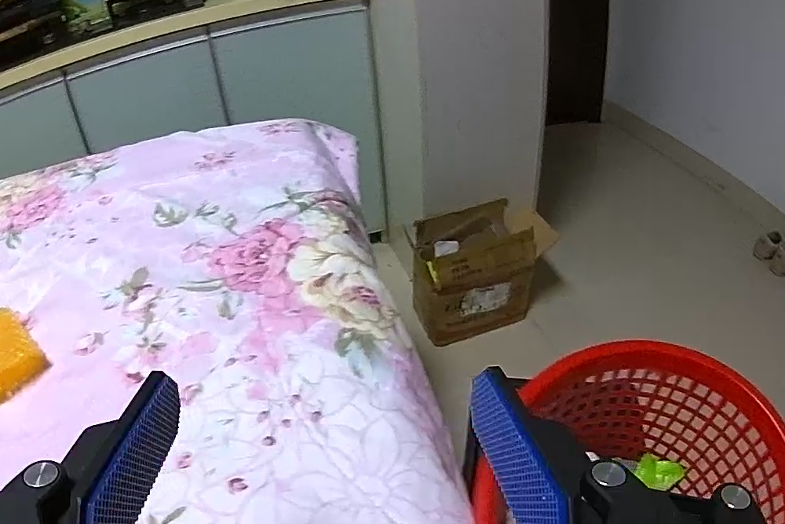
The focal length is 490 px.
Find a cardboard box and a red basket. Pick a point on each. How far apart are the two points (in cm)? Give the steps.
Cardboard box: at (476, 259), depth ≈ 100.5 cm
Red basket: at (633, 397), depth ≈ 25.9 cm
Gap across the image ≈ 15.0 cm
Depth gap = 100.5 − 25.9 = 74.6 cm
Total distance = √(gap across the image² + depth gap²) = √(15.0² + 74.6²) = 76.1 cm
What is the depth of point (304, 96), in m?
1.15
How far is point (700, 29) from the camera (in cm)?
131.6
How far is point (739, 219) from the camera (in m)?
1.31
